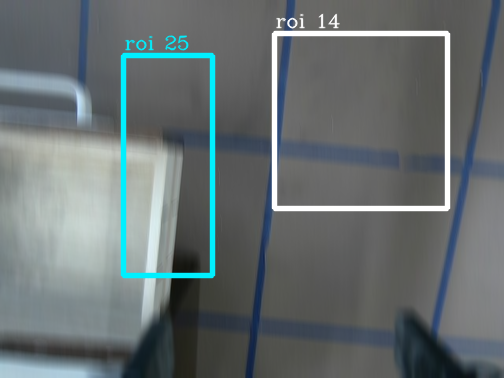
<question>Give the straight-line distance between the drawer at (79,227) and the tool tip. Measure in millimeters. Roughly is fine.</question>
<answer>258</answer>
